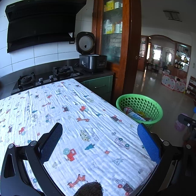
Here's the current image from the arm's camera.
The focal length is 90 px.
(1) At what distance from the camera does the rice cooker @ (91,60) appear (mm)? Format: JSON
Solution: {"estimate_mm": 883}
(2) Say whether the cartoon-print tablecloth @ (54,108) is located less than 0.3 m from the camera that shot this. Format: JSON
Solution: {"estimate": false}
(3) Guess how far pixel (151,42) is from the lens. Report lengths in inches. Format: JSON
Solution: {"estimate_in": 152}
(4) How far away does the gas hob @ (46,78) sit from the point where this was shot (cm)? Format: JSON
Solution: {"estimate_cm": 81}
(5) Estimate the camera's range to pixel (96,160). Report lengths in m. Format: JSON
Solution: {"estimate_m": 0.20}
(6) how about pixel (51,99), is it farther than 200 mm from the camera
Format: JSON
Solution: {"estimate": true}
